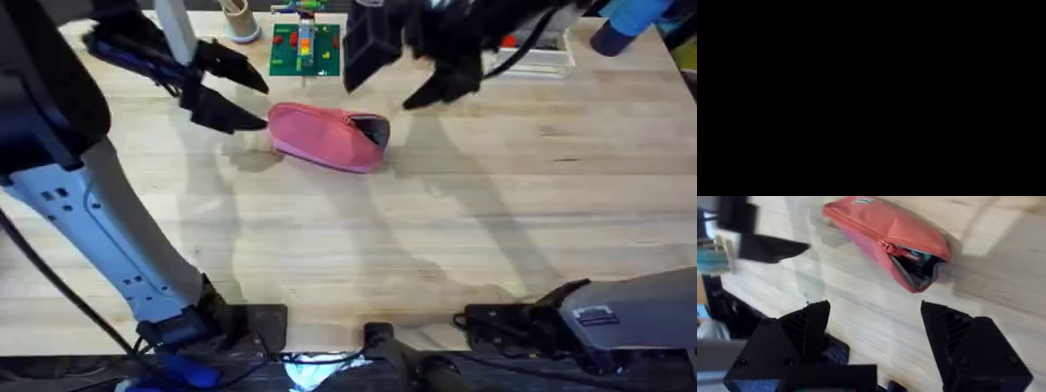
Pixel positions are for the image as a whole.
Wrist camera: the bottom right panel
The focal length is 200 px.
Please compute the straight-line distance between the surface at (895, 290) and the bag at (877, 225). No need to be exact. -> Approximately 15 centimetres
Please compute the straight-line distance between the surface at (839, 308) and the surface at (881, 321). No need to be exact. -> Approximately 12 centimetres
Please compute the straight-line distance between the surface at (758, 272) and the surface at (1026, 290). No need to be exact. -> Approximately 70 centimetres
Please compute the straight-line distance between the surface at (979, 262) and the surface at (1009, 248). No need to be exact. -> Approximately 4 centimetres
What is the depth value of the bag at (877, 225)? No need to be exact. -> Approximately 29 centimetres
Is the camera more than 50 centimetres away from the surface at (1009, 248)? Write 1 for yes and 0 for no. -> 0
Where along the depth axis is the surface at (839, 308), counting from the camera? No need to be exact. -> Approximately 51 centimetres
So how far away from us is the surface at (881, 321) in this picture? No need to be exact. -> Approximately 45 centimetres
